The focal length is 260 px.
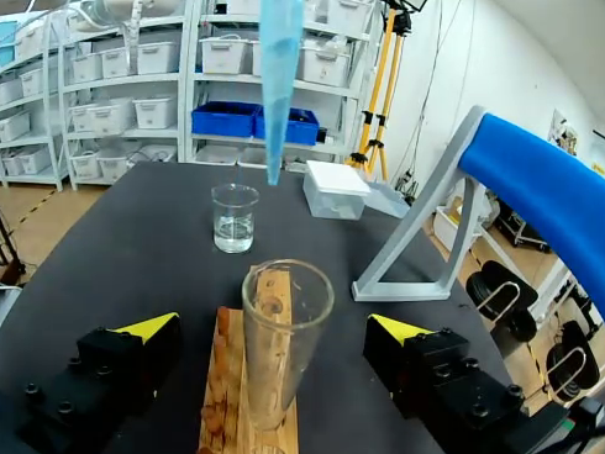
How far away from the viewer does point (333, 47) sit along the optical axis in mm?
1241

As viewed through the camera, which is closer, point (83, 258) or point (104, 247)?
point (83, 258)

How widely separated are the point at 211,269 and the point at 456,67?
2.82 m

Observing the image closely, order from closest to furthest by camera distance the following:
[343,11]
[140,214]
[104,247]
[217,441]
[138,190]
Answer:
[217,441] → [104,247] → [140,214] → [138,190] → [343,11]

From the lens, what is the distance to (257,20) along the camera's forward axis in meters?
1.21

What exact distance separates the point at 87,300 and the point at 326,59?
1646 millimetres

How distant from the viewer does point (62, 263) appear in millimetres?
258

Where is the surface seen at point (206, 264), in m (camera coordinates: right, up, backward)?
(-0.130, -0.052, -0.337)

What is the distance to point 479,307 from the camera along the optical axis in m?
0.91

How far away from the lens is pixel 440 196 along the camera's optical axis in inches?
9.94

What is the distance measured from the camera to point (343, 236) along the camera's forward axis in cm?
45.5

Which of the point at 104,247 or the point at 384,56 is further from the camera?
the point at 384,56

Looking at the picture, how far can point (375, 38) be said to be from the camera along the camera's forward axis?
4.317 feet

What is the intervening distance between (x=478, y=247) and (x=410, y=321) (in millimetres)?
2359

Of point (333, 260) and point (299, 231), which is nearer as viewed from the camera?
point (333, 260)

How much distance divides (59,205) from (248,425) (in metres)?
2.37

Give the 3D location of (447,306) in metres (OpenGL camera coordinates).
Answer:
(0.226, -0.121, -0.344)

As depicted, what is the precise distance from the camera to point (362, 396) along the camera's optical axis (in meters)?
0.22

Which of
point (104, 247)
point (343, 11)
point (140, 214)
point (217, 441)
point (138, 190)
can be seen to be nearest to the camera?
point (217, 441)

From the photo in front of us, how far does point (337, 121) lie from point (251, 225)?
6.705ft

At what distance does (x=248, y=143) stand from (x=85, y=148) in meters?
1.58

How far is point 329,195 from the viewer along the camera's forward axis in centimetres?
46.8

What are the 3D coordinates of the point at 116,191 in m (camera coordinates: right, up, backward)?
(-0.385, 0.075, -0.441)
